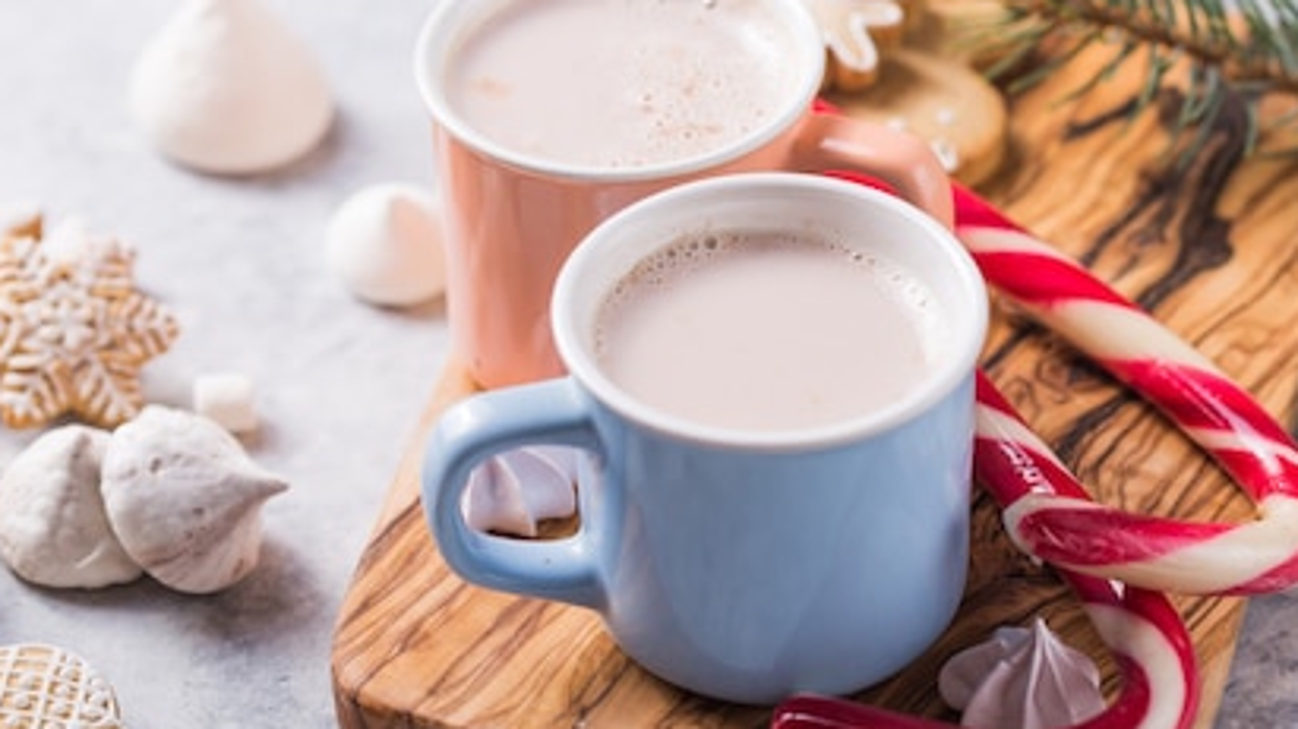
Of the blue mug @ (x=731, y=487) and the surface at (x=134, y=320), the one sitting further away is the surface at (x=134, y=320).
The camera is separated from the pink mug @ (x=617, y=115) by 738 millimetres.
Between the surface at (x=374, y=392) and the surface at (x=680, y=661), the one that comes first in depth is the surface at (x=680, y=661).
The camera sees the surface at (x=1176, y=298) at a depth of 787 millimetres.
